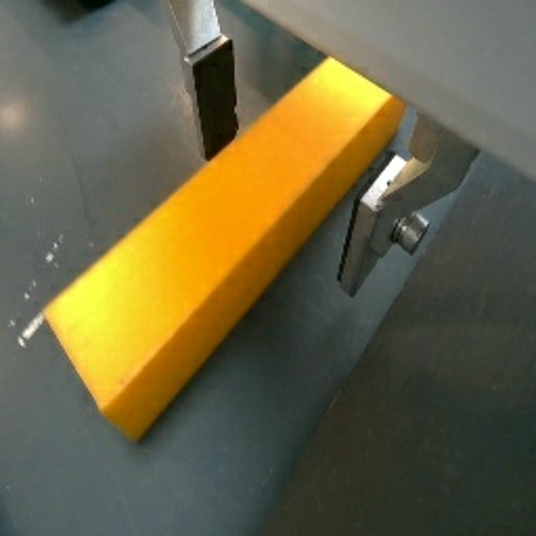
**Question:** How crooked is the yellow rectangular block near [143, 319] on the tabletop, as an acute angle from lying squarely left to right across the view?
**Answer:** 45 deg.

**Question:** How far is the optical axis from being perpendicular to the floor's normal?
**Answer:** 58 deg.

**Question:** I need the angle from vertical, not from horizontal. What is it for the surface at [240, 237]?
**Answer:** 90 deg.

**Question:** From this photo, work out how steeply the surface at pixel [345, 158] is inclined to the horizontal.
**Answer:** 82 deg.

